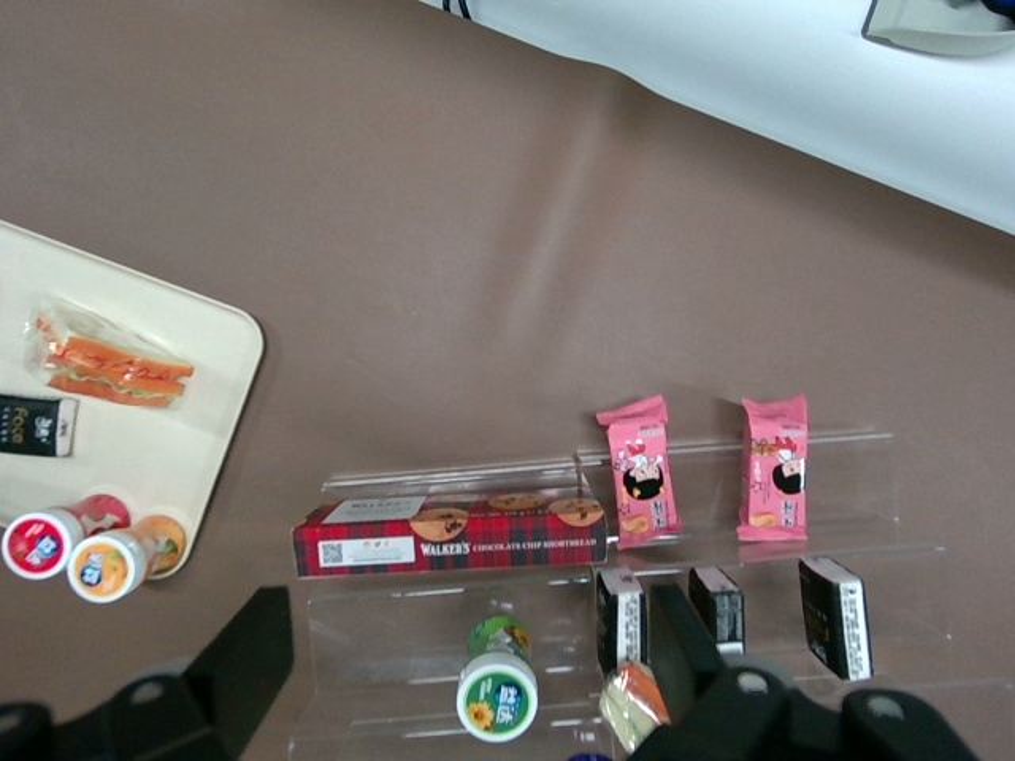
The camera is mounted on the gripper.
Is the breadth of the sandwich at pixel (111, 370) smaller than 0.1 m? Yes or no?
yes
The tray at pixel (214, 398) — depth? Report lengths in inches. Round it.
About 22 in.
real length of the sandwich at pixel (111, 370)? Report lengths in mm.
158 mm.
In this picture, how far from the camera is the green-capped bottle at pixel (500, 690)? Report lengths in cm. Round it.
41 cm, roughly.
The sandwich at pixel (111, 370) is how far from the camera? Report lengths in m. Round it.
Looks like 0.53 m.
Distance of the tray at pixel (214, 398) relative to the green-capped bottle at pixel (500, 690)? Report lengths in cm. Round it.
Straight line: 37 cm.
